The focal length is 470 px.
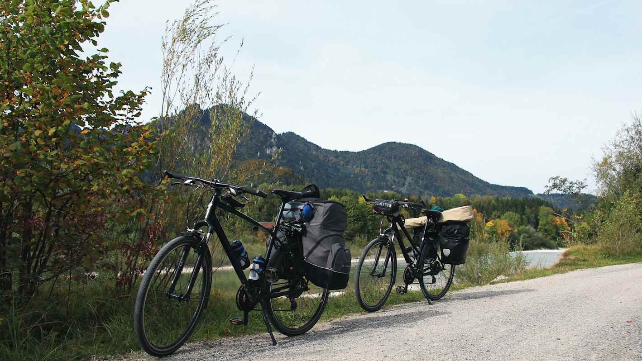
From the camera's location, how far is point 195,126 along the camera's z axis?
585 centimetres

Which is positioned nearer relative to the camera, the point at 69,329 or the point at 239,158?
the point at 69,329

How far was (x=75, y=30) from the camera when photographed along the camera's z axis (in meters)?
4.38

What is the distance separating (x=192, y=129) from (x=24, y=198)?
214 cm

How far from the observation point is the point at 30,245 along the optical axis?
166 inches

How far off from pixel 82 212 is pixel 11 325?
3.41 ft

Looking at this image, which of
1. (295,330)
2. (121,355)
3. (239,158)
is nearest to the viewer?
(121,355)

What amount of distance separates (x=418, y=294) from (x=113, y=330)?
4644 millimetres

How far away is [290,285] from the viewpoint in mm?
4669

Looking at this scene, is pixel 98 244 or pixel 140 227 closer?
pixel 98 244

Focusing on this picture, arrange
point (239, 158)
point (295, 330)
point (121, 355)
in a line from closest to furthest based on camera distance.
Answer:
point (121, 355) < point (295, 330) < point (239, 158)

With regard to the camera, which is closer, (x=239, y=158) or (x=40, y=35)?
(x=40, y=35)

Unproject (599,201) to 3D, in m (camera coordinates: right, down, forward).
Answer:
(15.27, 1.18, 25.53)

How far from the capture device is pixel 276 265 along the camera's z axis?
14.9 feet

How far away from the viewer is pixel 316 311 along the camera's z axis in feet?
16.3

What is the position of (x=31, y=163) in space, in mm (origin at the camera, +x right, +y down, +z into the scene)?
(-2359, -135, 3917)

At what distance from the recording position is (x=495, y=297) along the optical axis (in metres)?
6.89

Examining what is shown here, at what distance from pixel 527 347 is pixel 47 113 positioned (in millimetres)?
4433

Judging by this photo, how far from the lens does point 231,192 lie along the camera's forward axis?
163 inches

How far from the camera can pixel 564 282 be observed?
864cm

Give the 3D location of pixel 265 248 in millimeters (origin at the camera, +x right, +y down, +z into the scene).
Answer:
(-598, 731, 5085)

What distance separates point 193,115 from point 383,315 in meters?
3.38

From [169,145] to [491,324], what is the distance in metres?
4.06
